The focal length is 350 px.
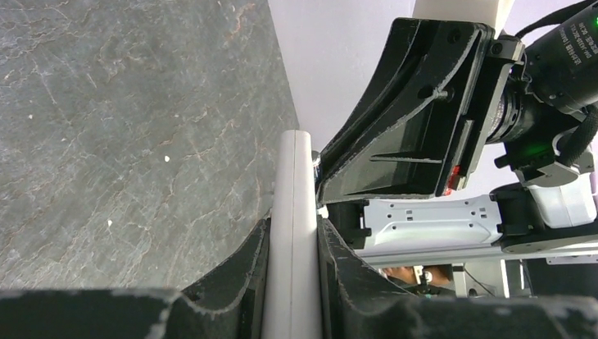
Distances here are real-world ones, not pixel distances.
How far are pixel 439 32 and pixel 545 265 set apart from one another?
982 millimetres

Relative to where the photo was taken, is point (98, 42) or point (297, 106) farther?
point (297, 106)

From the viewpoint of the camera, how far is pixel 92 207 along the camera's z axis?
0.901 feet

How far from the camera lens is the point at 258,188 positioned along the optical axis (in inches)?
21.97

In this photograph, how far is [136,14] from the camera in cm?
35.8

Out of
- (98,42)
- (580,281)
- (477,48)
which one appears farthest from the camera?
(580,281)

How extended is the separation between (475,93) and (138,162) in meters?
0.283

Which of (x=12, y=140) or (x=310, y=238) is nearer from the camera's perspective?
(x=310, y=238)

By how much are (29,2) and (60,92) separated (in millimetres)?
64

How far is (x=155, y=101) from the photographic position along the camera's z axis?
1.191 feet

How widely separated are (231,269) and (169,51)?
37.0 centimetres

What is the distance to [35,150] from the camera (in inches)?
9.46

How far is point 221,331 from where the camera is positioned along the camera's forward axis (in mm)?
47

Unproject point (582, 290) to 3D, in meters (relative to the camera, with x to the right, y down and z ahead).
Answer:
(0.717, 0.307, 0.877)

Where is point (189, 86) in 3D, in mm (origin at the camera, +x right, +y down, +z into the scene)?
(-131, -99, 424)

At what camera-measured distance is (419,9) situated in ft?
0.749

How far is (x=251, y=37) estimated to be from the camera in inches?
24.59

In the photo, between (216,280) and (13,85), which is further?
(13,85)

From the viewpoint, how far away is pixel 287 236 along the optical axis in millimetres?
115

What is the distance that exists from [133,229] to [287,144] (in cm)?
21.0

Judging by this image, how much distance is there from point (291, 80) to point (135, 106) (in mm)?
502

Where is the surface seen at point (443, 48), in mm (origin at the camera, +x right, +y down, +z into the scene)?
(79, -66, 193)

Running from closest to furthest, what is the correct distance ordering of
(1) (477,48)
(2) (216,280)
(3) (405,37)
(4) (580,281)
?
(2) (216,280), (1) (477,48), (3) (405,37), (4) (580,281)
